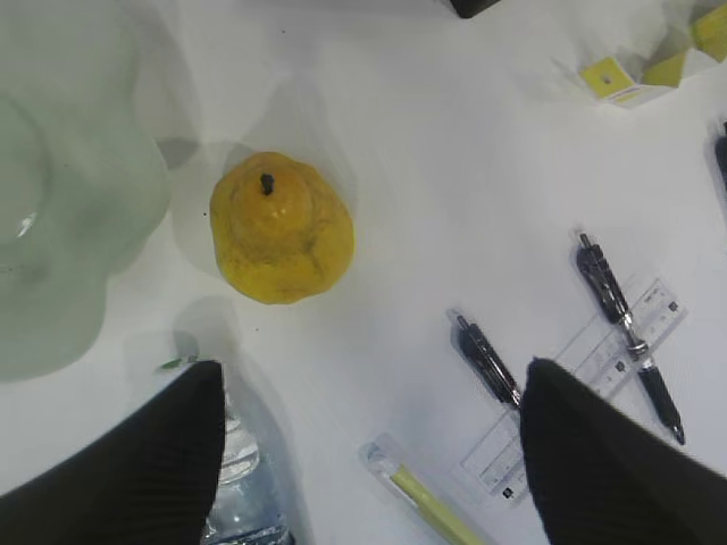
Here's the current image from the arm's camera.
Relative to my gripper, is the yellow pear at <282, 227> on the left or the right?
Left
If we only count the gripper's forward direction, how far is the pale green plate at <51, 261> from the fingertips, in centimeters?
Approximately 15.9 cm
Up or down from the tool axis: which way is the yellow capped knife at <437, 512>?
Down
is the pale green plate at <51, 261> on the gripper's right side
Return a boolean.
False
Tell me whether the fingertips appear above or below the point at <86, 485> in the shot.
Above
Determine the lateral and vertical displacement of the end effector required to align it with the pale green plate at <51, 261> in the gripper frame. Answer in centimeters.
Left 15.9 cm and down 3.2 cm
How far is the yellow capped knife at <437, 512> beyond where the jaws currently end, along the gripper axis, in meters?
Approximately 0.142 m
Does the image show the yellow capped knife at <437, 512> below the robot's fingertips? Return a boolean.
True
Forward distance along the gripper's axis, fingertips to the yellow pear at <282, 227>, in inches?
Approximately 4.4 in
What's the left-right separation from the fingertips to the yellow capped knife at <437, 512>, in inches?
Right 1.5 in
